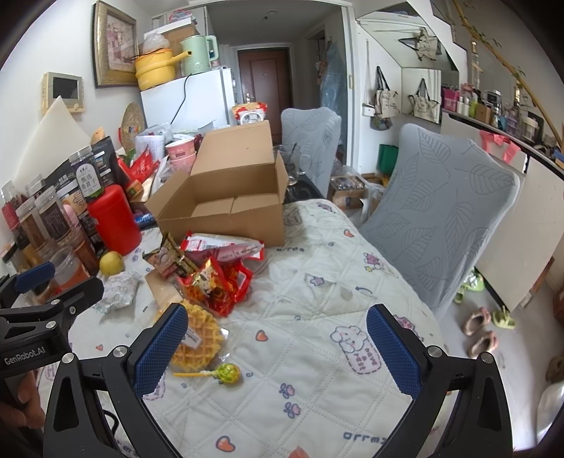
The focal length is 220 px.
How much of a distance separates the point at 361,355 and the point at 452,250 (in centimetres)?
43.3

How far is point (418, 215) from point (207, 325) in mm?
608

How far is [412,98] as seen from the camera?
62.93 inches

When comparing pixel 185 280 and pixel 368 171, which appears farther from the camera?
pixel 368 171

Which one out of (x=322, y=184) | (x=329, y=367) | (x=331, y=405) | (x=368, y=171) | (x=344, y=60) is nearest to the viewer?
(x=331, y=405)

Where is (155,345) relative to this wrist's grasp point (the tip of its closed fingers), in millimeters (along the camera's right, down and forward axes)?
(-51, 6, -59)

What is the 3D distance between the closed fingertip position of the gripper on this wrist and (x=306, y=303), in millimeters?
177

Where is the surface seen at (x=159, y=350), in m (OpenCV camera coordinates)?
(-0.049, 0.046, 0.073)

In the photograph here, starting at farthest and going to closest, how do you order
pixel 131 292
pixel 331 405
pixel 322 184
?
pixel 322 184 → pixel 131 292 → pixel 331 405

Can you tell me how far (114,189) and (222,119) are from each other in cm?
84.0

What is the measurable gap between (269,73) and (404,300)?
409.7 cm

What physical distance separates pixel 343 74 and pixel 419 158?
1.699 m

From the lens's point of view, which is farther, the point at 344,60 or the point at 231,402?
the point at 344,60

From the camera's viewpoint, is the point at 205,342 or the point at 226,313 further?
the point at 226,313

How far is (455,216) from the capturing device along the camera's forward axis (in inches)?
16.82

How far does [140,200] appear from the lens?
20.14 inches

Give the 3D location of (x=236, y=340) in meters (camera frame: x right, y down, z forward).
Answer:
(-0.053, 0.128, 0.255)

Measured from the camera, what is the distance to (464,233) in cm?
40.1

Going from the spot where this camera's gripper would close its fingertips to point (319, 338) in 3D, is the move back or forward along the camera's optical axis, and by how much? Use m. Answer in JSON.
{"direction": "forward", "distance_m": 0.113}

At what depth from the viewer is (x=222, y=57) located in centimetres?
253.6

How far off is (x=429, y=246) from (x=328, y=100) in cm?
196.6

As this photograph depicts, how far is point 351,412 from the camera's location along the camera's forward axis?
0.169 m

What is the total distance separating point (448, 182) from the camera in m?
0.448

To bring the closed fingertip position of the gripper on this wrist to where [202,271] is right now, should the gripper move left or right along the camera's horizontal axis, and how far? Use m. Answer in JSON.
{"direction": "left", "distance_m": 0.103}

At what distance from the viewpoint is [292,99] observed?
3331 millimetres

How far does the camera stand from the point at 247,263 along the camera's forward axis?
14.53 inches

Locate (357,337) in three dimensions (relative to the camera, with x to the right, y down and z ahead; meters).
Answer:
(0.100, 0.121, 0.239)
